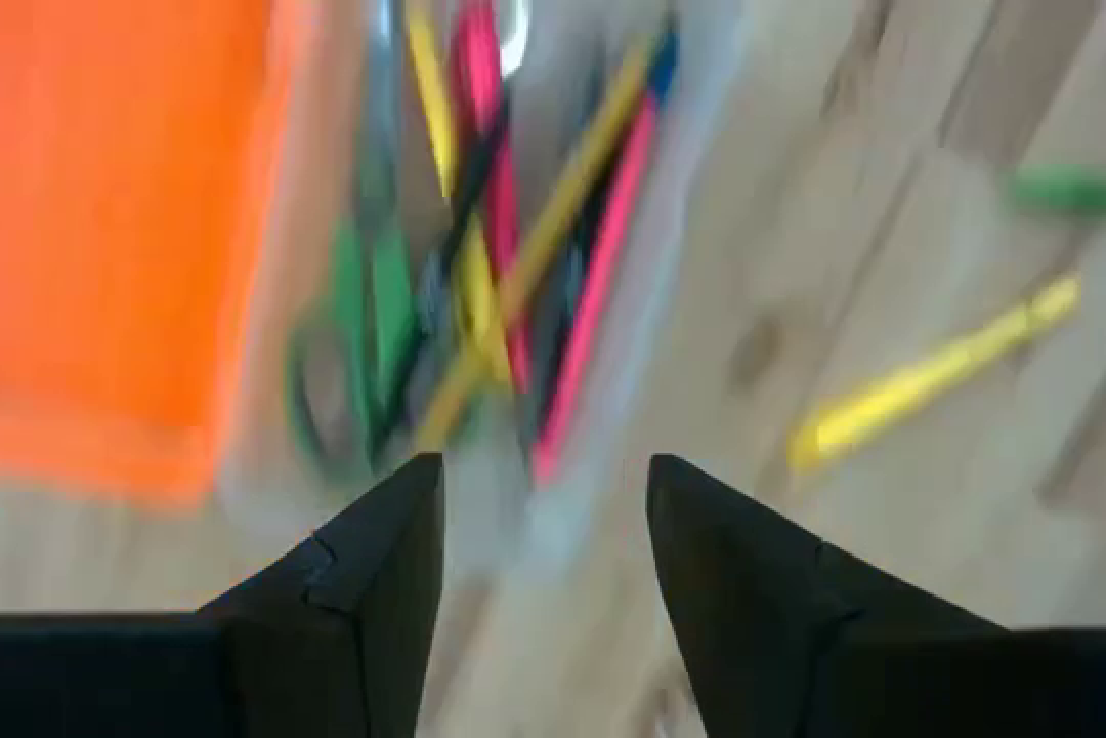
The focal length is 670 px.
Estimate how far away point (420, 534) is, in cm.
8.4
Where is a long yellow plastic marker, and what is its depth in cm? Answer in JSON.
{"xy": [857, 417], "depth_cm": 27.6}
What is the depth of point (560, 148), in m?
0.243
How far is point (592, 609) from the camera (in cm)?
30.1
